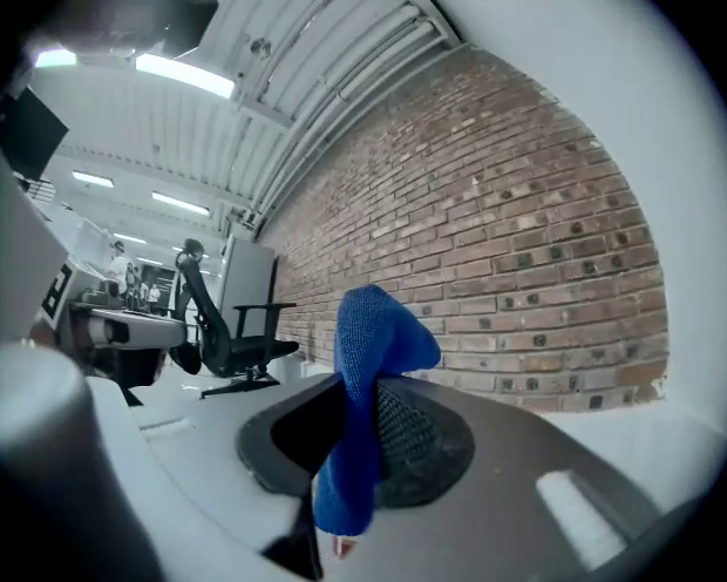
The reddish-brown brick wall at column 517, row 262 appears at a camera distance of 41.8 centimetres.
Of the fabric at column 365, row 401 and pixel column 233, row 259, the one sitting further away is pixel column 233, row 259.
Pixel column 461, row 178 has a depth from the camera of 56.8 centimetres.
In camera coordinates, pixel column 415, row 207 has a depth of 70.9 centimetres.
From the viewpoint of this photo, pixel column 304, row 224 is 156.5 centimetres away.
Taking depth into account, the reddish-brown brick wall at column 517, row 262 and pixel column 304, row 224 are 162.0 centimetres apart.
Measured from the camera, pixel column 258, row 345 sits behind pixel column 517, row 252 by 48.3 centimetres.
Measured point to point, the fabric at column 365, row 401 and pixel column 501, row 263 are 56.7 centimetres apart.
